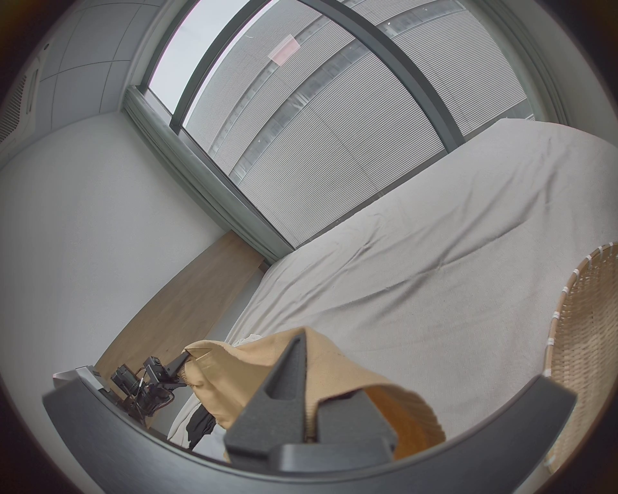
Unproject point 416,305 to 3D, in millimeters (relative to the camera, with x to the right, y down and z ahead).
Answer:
(217, 115, 287)

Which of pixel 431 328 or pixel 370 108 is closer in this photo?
pixel 431 328

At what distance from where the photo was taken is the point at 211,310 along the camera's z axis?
0.93 metres

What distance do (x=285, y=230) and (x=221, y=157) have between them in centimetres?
82.9

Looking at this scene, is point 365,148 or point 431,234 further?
point 365,148

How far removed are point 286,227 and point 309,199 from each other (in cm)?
30.8

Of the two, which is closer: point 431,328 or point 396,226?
point 431,328

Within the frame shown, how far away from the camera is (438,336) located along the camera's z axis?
8.36 inches

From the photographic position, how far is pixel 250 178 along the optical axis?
4.006 ft

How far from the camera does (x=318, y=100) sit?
81.8 centimetres

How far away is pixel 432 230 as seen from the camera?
0.40 m

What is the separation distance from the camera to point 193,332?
782 mm

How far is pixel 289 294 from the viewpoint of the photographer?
0.76m

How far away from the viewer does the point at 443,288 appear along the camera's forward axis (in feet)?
0.87

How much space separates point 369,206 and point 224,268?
1.06 meters

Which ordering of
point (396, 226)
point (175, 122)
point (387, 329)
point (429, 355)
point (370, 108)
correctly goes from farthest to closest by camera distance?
point (175, 122) → point (370, 108) → point (396, 226) → point (387, 329) → point (429, 355)

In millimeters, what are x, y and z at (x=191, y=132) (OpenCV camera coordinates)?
(-1059, -1049, 1131)

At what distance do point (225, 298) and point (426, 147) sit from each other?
160.7cm

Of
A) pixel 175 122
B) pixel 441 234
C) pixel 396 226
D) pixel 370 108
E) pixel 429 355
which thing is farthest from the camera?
pixel 175 122

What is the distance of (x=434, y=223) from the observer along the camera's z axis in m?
0.41

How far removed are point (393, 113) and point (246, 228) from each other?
129.2cm

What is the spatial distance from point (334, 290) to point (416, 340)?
315 mm

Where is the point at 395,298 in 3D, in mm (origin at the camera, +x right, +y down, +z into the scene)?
(196, 113, 341)
